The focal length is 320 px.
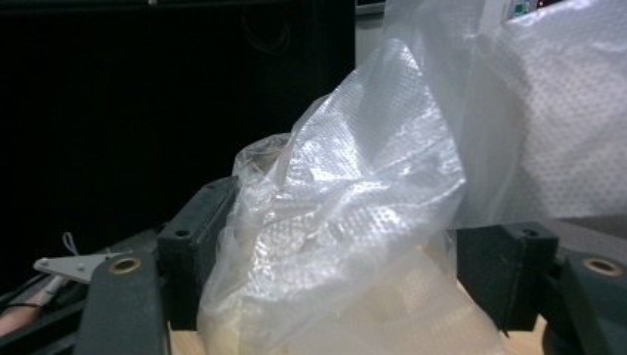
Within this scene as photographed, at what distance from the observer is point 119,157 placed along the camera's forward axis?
51.68 inches

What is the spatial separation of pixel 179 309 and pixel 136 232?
5.540ft

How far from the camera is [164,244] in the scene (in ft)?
0.226

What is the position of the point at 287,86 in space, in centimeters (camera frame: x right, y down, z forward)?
(-12.3, -46.0, 160.5)

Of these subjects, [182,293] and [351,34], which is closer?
[182,293]

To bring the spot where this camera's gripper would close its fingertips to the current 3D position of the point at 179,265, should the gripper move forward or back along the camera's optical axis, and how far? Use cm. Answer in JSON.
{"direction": "back", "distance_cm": 4.3}

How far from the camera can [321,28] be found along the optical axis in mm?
1550

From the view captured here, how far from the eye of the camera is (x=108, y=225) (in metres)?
1.412

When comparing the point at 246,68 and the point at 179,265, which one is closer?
the point at 179,265

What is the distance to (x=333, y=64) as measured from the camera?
5.392ft

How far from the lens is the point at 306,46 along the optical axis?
157.6 centimetres

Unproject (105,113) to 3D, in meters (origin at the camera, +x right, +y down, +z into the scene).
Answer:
(-0.787, -0.249, 1.214)

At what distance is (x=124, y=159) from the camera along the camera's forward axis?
133.2 cm

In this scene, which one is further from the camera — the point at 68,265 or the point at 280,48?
the point at 280,48

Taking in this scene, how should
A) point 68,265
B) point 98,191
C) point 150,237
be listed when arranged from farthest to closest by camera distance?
point 150,237 → point 98,191 → point 68,265

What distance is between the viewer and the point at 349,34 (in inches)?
63.55

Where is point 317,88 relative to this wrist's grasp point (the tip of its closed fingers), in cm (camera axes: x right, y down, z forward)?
(1.7, -47.6, 154.8)

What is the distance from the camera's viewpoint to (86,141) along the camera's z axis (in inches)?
47.64

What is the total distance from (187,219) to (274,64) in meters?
1.579

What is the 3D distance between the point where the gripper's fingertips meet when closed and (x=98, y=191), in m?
1.498

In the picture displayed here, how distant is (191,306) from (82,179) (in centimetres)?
147.3

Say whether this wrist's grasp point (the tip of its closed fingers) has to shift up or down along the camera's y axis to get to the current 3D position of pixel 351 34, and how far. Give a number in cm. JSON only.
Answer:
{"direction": "up", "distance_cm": 73.4}

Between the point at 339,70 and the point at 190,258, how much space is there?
1712 mm

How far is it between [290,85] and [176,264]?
1615mm

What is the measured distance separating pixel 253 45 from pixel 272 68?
0.137 meters

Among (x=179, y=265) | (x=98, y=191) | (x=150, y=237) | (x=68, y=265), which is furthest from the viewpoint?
(x=150, y=237)

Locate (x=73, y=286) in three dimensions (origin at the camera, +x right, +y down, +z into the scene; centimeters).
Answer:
(-22.9, 10.3, 30.5)
